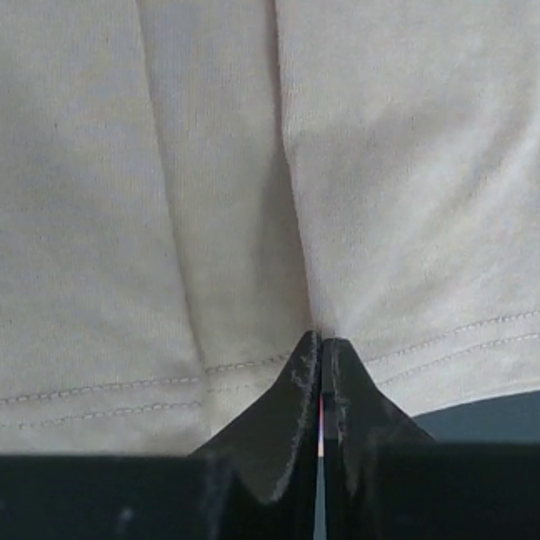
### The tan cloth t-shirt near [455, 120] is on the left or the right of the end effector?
right

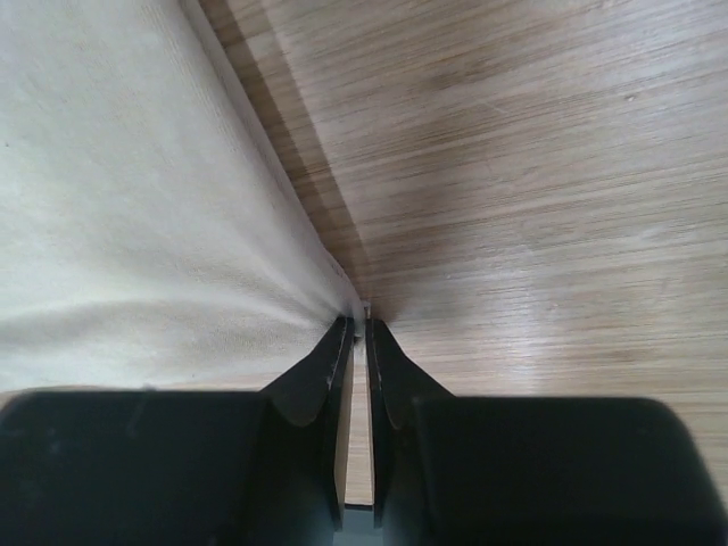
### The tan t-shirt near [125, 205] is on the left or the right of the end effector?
left

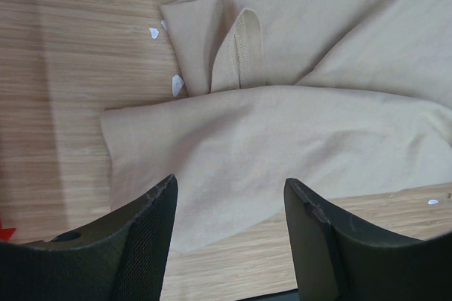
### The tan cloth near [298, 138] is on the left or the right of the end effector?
right

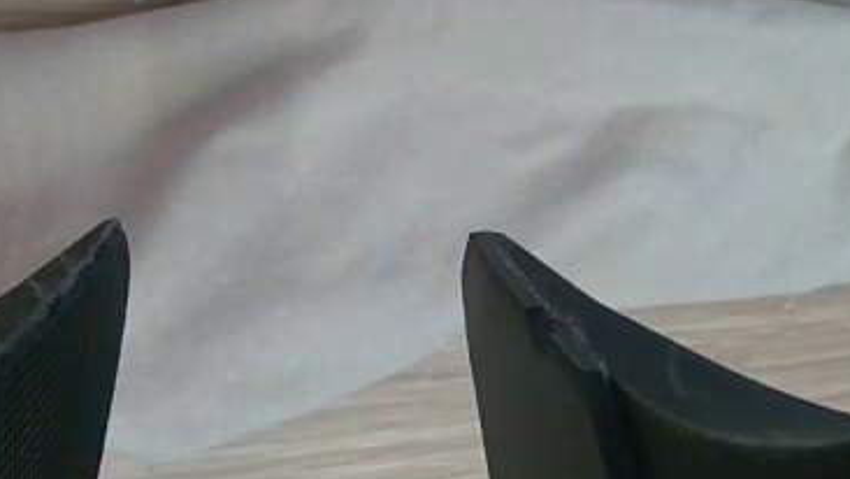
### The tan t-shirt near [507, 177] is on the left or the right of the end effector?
right

